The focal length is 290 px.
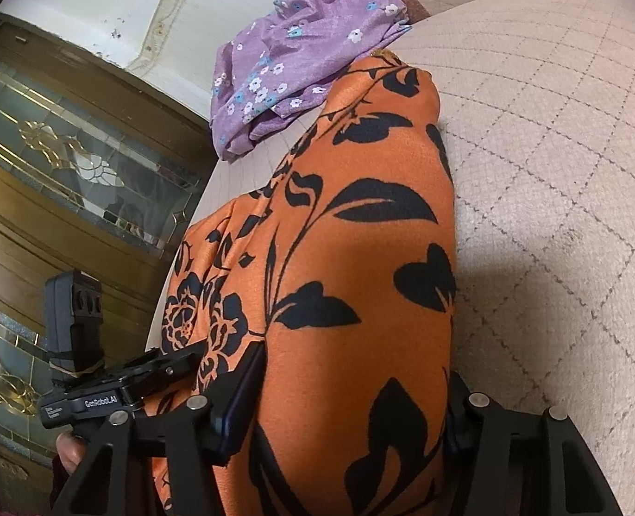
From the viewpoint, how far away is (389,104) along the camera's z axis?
0.101m

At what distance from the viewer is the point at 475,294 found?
10.2 cm

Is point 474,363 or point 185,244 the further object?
point 185,244

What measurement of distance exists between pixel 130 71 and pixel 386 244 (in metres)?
1.238

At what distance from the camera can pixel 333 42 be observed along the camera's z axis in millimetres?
320

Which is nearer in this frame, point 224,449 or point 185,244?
point 224,449

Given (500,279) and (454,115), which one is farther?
(454,115)

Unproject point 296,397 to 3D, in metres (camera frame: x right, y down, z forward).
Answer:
(-0.006, 0.035, 0.066)

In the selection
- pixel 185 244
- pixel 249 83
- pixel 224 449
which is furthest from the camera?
pixel 249 83

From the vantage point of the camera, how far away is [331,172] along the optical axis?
0.307 feet

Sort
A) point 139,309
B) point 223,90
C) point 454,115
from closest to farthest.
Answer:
point 454,115 < point 223,90 < point 139,309

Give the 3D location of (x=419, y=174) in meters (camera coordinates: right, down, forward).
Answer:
(0.032, -0.027, 0.085)

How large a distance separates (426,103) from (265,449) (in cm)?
13.9

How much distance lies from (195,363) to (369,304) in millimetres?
126

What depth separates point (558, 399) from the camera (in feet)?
0.193

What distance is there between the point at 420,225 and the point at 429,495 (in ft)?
0.271

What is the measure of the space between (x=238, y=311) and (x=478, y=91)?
20.0 cm

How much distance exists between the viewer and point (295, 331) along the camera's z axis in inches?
2.90

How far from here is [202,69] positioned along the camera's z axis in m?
0.825

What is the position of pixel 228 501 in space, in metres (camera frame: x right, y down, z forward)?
(-0.028, 0.070, 0.057)

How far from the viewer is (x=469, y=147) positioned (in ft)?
0.444

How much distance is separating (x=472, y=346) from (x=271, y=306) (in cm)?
7.6

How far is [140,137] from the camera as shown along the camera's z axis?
812 millimetres
